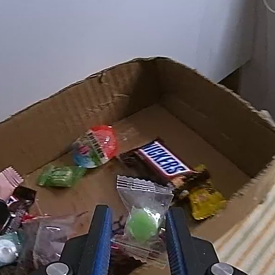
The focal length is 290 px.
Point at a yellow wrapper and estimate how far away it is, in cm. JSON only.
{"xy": [205, 199], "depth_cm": 20.5}
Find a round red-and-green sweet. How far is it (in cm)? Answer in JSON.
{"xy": [96, 146], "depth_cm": 25.3}
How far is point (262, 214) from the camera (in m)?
0.21
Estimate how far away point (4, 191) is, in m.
0.15
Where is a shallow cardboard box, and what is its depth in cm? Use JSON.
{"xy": [227, 108], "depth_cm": 22.3}
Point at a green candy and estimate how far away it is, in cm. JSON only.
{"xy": [143, 223], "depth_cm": 12.8}
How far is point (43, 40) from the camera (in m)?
0.28
